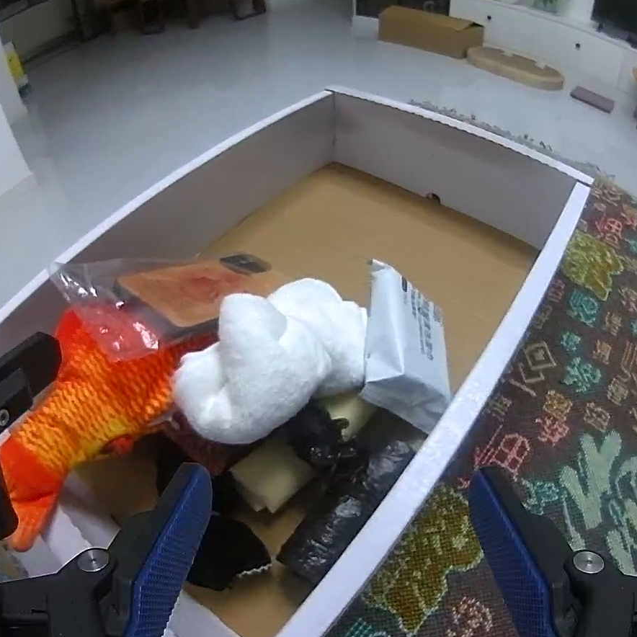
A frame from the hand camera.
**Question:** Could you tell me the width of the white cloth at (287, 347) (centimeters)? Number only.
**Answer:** 7.0

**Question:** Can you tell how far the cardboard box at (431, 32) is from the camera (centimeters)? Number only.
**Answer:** 215.2

